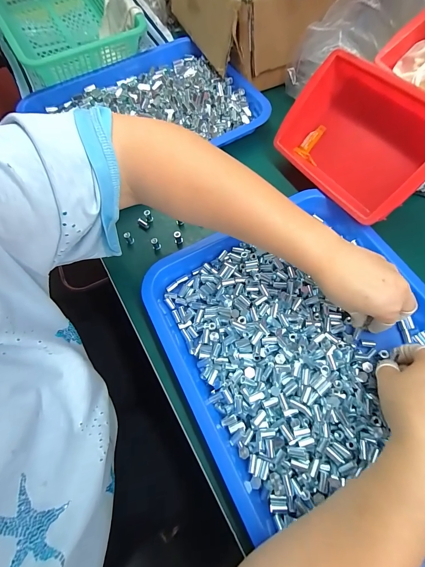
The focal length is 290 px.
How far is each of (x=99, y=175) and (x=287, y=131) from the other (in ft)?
1.04

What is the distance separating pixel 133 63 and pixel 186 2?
0.15 metres

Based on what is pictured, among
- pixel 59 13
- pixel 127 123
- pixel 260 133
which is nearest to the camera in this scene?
pixel 127 123

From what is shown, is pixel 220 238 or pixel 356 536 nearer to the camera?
pixel 356 536

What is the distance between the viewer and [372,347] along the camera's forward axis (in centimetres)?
33.6

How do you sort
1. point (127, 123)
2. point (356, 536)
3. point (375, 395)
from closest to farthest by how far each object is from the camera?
point (356, 536) < point (127, 123) < point (375, 395)

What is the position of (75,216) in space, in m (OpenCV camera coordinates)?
(-0.115, -0.056, 0.238)

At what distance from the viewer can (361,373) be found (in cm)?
30.6

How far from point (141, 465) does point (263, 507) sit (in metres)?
0.29

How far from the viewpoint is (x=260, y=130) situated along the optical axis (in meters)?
0.49

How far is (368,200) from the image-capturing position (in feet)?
1.31

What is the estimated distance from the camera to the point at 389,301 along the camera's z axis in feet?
0.89

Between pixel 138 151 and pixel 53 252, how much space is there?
12.5 centimetres

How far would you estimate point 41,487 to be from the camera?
0.24 m

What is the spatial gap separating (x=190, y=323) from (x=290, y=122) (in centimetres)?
33.0

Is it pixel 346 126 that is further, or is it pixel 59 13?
pixel 59 13

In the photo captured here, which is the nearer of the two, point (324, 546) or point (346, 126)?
point (324, 546)

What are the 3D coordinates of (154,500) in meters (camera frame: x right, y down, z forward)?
(-0.094, 0.351, 0.467)

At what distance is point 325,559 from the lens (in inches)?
7.97

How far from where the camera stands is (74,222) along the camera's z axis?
0.24 meters

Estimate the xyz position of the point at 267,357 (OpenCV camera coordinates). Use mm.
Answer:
(61, 82, 318)

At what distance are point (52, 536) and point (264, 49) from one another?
676 millimetres

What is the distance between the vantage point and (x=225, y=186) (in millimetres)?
250
